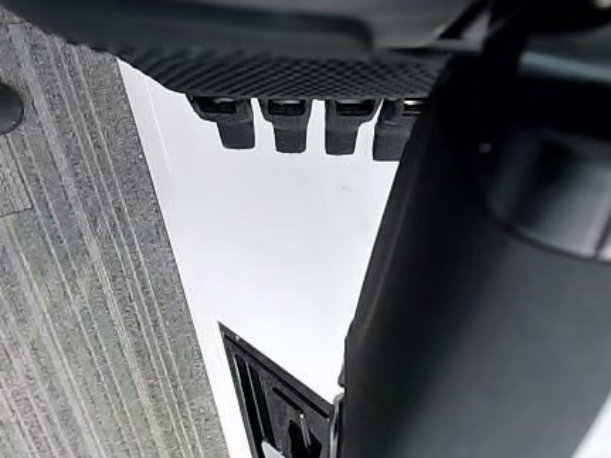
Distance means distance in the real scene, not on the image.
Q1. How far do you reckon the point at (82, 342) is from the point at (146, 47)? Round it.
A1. about 69 centimetres

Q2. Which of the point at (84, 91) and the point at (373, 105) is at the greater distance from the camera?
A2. the point at (84, 91)

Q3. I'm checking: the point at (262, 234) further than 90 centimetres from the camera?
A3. no

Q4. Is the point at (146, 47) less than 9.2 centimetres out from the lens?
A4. yes

